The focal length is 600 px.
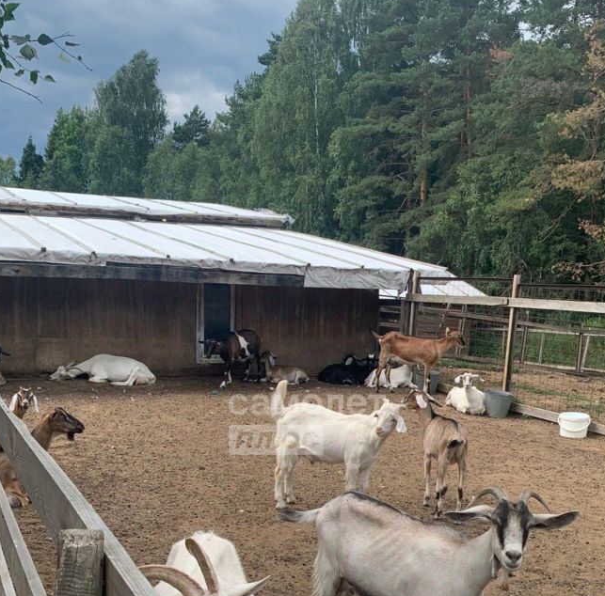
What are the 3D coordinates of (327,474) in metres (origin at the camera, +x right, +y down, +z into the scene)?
(0.27, 1.88, 6.42)

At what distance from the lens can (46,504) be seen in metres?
1.59

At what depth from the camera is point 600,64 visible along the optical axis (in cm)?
1565

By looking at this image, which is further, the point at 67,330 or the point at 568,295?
the point at 568,295

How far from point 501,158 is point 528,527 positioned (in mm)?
20741

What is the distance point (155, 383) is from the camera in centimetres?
1138

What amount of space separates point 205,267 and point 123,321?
7.56 ft

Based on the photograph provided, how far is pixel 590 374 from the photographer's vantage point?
13345 mm

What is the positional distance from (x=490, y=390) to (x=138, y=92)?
4222 cm

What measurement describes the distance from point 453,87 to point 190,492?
25066 mm

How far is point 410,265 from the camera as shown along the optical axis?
43.5ft

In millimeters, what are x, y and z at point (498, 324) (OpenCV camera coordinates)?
(5398, 741, 16674)

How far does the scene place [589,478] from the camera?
6.58 metres

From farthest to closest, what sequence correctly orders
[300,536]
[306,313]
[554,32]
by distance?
[554,32] → [306,313] → [300,536]

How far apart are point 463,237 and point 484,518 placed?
2225 centimetres

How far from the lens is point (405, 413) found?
1013cm

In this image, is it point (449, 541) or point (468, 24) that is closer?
point (449, 541)

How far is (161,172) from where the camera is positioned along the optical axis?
146 feet

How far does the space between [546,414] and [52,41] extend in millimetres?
8901

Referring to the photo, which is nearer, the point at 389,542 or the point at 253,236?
the point at 389,542

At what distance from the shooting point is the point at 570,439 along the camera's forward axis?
27.6 ft

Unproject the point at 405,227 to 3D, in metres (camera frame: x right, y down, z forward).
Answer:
(4.79, -3.31, 28.30)

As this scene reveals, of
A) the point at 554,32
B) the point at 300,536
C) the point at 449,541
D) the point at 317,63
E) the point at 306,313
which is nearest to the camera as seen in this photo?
the point at 449,541
